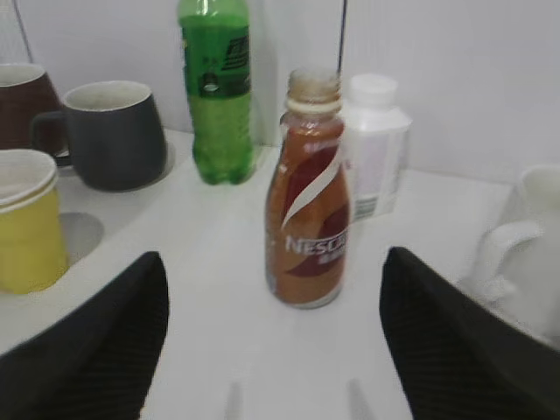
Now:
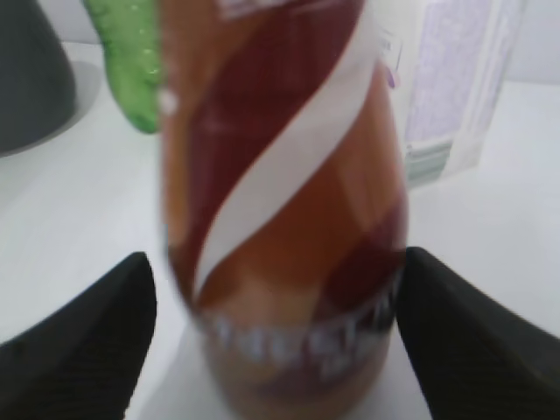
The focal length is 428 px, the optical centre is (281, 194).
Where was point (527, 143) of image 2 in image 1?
[459, 189]
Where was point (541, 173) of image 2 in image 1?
[463, 205]
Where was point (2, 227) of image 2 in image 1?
[155, 208]
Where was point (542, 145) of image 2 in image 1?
[468, 191]
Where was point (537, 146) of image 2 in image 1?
[465, 191]
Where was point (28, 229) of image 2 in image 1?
[172, 210]
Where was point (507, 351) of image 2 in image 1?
on the gripper
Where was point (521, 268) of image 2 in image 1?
[442, 248]
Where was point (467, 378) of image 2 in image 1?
on the gripper
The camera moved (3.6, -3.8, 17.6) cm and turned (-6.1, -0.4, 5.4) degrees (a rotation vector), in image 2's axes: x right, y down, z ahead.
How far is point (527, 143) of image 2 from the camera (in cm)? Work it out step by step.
Match in image 1: (459, 189)
Lens distortion: small
With the camera's turn undone = (459, 189) rotated by (6.1, 0.4, -5.4) degrees = (461, 126)
Parallax in x = 461 - 527 = -66 px
Pixels from centre = 461 - 281 = 180 px
Depth = (focal length × move right - pixels from centre × move ahead) / parallax = (428 × 3.6 - 180 × 17.6) / (-66) = (1540.8 - 3168) / (-66) = -1627.2 / (-66) = 24.7 cm
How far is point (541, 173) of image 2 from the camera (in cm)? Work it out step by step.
Match in image 1: (463, 205)
Lens distortion: small
With the camera's turn undone = (463, 205) rotated by (6.1, 0.4, -5.4) degrees = (466, 142)
Parallax in x = 466 - 541 = -75 px
Pixels from centre = 466 - 281 = 185 px
Depth = (focal length × move right - pixels from centre × move ahead) / parallax = (428 × 3.6 - 185 × 17.6) / (-75) = (1540.8 - 3256) / (-75) = -1715.2 / (-75) = 22.9 cm
